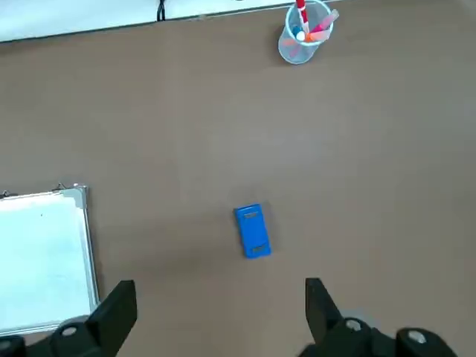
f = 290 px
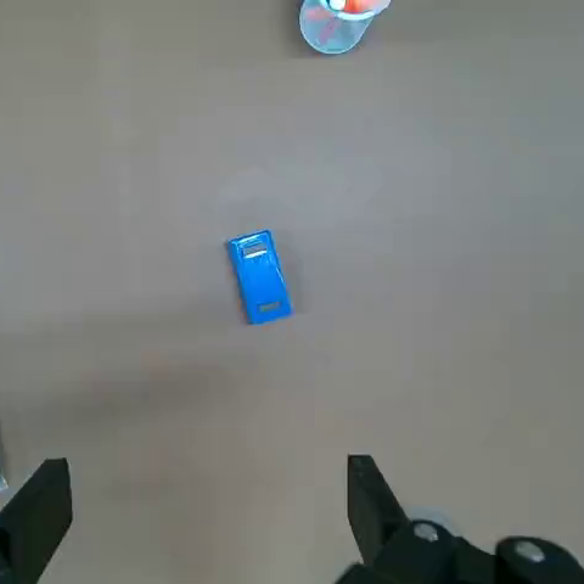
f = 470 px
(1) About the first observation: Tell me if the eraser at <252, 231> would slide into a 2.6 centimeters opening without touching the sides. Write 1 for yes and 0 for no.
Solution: 0
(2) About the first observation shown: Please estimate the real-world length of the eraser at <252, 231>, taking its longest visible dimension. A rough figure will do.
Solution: I'd say 11 centimeters.
